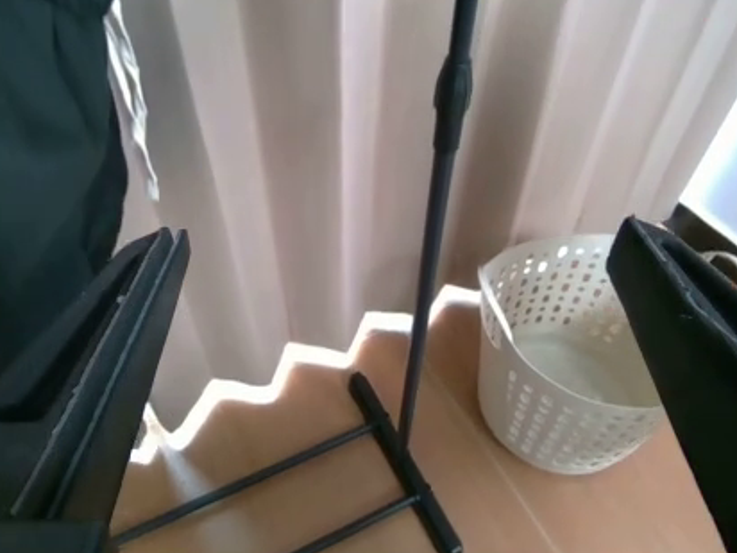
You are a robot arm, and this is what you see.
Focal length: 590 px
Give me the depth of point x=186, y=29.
26.0 inches
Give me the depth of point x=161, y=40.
25.6 inches
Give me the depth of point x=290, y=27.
29.2 inches
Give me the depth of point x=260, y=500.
44.0 inches
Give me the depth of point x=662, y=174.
58.1 inches
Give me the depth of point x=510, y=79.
39.6 inches
